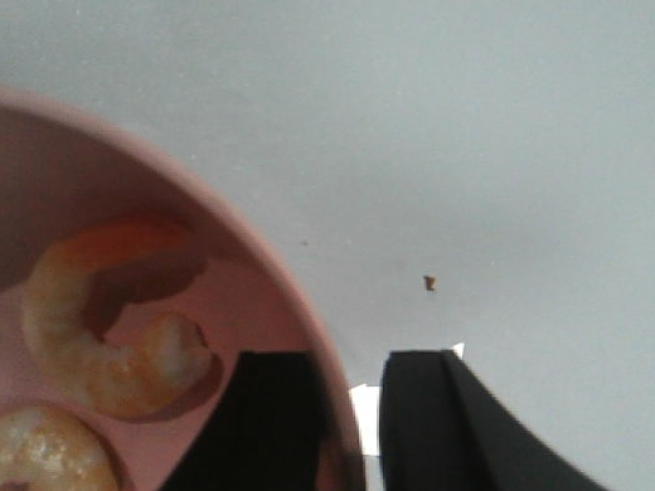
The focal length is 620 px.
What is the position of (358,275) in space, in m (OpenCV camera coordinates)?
(0.008, 0.008, 0.158)

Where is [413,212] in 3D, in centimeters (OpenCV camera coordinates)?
(2.2, -0.9, 15.7)

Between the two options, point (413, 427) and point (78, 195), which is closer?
point (413, 427)

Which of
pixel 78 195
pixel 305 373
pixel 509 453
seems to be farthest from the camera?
pixel 78 195

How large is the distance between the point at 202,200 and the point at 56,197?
32mm

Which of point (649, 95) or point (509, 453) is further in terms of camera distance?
point (649, 95)

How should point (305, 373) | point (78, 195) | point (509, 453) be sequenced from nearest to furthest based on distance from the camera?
1. point (509, 453)
2. point (305, 373)
3. point (78, 195)

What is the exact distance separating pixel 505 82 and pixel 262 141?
2.47 inches

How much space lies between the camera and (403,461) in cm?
8.4

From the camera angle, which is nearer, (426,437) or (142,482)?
(426,437)

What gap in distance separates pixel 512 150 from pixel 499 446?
0.309 ft

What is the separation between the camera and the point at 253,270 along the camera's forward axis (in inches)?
5.91

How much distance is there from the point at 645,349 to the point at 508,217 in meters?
0.051

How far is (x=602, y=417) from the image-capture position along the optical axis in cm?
16.6

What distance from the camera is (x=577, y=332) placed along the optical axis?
0.163 metres

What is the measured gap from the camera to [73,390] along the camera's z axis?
14.8 cm

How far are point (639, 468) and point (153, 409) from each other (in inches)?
5.04

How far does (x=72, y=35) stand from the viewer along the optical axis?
14.8 cm

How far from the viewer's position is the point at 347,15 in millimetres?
151

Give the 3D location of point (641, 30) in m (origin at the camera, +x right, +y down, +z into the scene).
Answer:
(0.079, -0.054, 0.156)

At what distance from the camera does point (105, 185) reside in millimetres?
141

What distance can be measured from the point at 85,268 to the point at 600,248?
0.129 metres

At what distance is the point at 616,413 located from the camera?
16.6cm
